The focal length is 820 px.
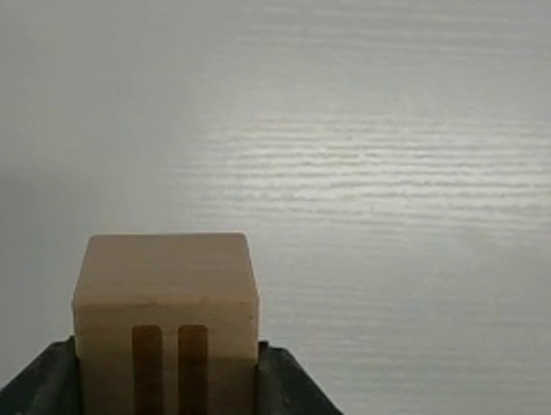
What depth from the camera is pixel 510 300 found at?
0.329m

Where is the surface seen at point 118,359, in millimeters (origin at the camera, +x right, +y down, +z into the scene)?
(-26, 25, 134)

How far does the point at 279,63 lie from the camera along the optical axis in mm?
304

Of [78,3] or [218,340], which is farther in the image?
[78,3]

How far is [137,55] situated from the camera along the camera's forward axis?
293 mm

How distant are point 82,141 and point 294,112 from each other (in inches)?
3.06

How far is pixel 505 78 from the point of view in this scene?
12.63 inches

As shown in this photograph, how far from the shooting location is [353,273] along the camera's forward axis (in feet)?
1.036

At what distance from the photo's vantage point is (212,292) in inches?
5.26

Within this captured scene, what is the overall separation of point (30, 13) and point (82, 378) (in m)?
0.187

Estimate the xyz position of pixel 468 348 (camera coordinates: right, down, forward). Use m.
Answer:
(0.075, 0.056, 0.328)

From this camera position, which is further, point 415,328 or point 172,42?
point 415,328

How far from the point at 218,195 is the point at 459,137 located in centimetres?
9.4

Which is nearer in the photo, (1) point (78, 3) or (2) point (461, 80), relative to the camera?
(1) point (78, 3)

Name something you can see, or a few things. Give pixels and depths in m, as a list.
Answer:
- small tan wood block (168, 321): 0.133 m

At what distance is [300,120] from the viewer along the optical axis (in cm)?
30.7

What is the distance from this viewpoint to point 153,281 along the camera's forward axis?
137mm
